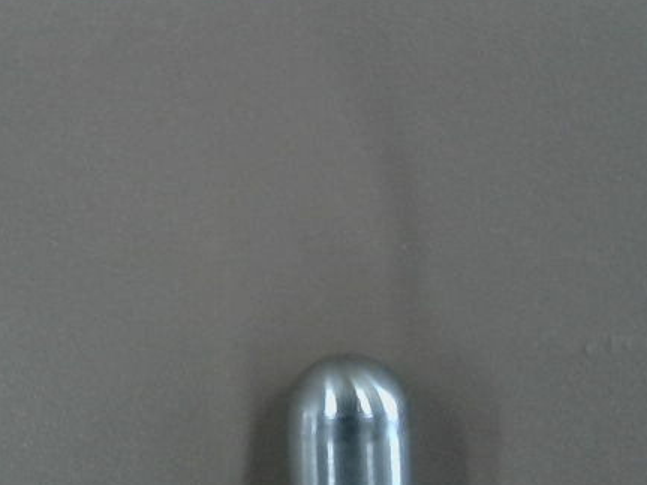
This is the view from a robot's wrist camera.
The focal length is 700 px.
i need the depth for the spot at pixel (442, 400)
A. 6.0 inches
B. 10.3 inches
A.
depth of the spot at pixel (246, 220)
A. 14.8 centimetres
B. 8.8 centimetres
A.
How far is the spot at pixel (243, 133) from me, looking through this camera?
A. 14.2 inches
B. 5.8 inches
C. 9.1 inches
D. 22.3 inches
B.
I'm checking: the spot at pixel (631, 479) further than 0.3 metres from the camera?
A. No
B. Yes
A.
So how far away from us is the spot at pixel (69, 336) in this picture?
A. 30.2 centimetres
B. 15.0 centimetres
B.
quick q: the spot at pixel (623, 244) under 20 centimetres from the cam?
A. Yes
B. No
A.
